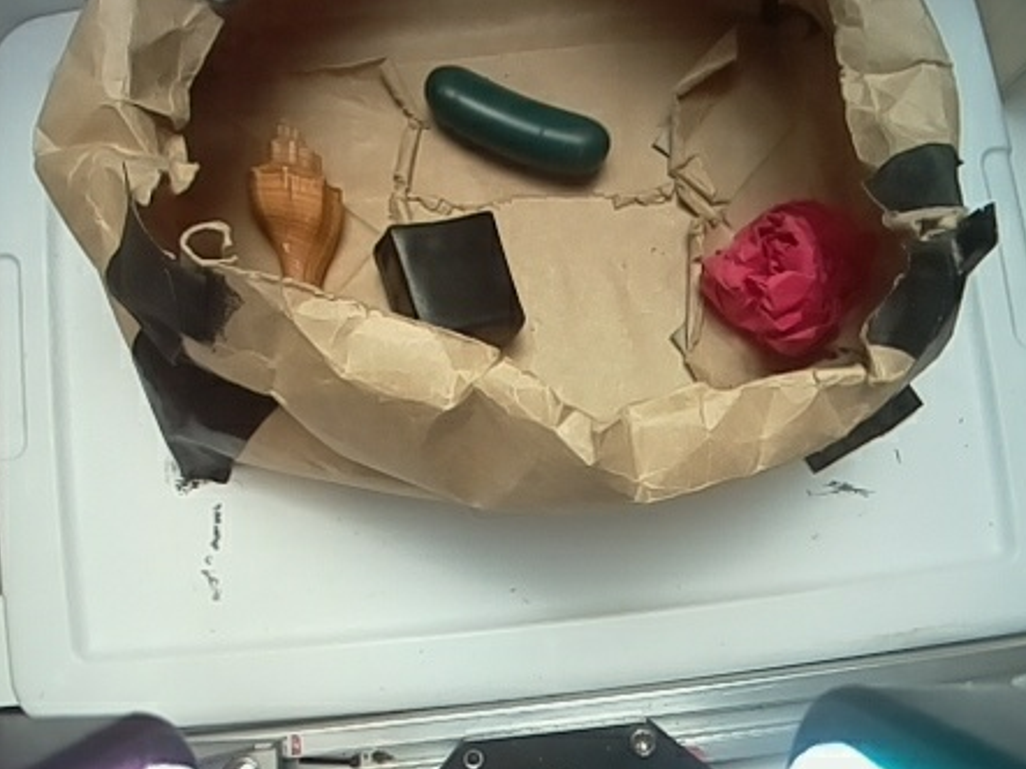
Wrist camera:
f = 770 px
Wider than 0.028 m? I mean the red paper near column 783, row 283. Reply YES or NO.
YES
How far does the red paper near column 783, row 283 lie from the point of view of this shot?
Approximately 28.4 cm
